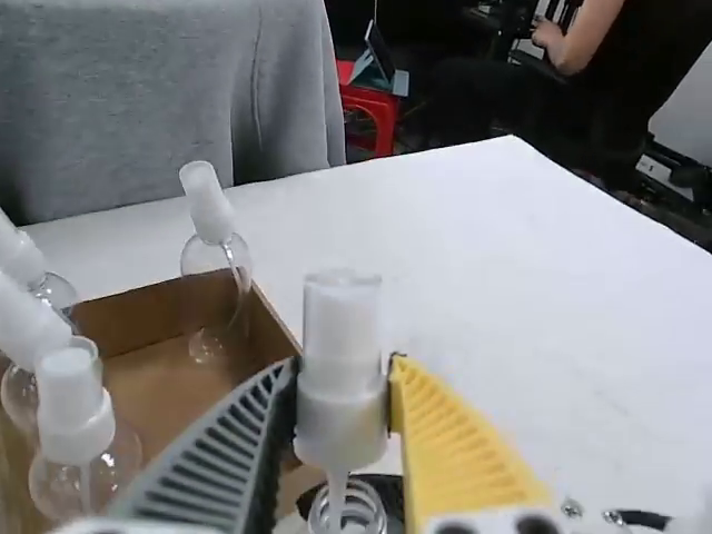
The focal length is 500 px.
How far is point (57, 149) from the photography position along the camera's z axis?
0.428 meters

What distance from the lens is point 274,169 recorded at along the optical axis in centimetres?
59.9

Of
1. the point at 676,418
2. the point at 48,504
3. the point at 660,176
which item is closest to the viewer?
the point at 48,504

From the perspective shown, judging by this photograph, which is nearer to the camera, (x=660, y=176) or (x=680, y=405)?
(x=680, y=405)

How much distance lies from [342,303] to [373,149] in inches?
74.56

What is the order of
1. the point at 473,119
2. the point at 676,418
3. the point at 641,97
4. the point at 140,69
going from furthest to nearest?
the point at 473,119 → the point at 641,97 → the point at 140,69 → the point at 676,418

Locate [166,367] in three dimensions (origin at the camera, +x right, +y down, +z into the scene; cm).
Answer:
(-12.9, 6.8, 34.1)

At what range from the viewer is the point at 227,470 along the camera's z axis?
0.085 metres

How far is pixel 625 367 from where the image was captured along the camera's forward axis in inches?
15.89

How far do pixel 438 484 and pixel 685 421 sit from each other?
373mm

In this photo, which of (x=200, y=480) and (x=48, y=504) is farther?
(x=48, y=504)

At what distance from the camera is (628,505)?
0.310 meters

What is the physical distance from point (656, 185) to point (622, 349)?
2519mm

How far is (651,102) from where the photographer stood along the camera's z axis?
1.585 metres

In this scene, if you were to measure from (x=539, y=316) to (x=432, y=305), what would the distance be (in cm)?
9.5

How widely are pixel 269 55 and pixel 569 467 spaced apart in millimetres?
466

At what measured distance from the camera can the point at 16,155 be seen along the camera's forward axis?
16.65 inches

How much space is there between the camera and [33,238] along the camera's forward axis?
0.436 metres

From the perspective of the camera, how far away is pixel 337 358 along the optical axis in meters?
0.112

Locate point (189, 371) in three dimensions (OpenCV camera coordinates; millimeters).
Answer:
(-113, 70, 341)

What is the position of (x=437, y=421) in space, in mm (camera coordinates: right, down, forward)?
(16, 31, 101)

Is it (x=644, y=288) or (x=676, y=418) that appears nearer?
(x=676, y=418)

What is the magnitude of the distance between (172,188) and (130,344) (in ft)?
0.685
